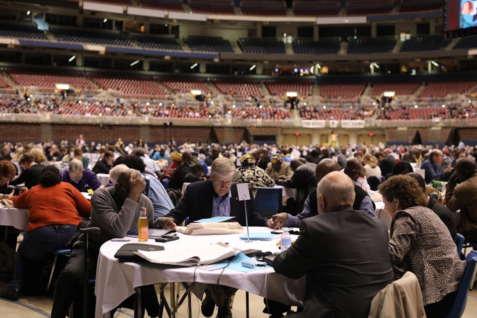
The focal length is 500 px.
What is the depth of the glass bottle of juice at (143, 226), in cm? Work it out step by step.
Endpoints: (143, 207), (143, 241)
Physical span ≈ 27.3 cm
Span in pixels = 241 - 207 = 34 px
Distance from the camera = focal length * physical span / span in pixels = 500 * 27.3 / 34 = 401.5 cm
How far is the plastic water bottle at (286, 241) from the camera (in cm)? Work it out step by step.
Endpoints: (285, 228), (284, 250)
Physical span ≈ 15.6 cm
Span in pixels = sqrt((285 - 284)^2 + (250 - 228)^2) = 22 px
Distance from the camera = focal length * physical span / span in pixels = 500 * 15.6 / 22 = 354.5 cm
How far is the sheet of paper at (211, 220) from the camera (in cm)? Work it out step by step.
Endpoints: (194, 221), (232, 220)
Physical span ≈ 33.7 cm
Span in pixels = sqrt((232 - 194)^2 + (221 - 220)^2) = 38 px
Distance from the camera = focal length * physical span / span in pixels = 500 * 33.7 / 38 = 443.4 cm
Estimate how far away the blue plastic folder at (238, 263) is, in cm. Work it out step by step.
Endpoints: (212, 265), (271, 267)
Physical span ≈ 39.3 cm
Span in pixels = sqrt((271 - 212)^2 + (267 - 265)^2) = 59 px
Distance from the camera = focal length * physical span / span in pixels = 500 * 39.3 / 59 = 333.1 cm
